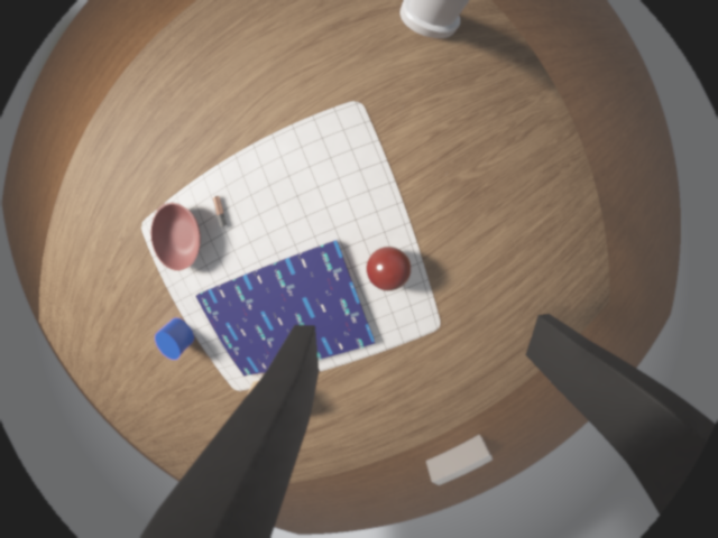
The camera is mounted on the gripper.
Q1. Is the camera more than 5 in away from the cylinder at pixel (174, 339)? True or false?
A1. True.

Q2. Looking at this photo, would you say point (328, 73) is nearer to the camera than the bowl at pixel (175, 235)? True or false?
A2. True.

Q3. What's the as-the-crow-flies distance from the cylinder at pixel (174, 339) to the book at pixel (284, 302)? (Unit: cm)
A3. 20.3 cm

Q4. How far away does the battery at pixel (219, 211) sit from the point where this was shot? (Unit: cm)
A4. Estimated at 28.3 cm.

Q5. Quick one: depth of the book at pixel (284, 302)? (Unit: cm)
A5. The depth is 32.3 cm.

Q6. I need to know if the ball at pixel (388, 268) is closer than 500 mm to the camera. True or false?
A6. True.

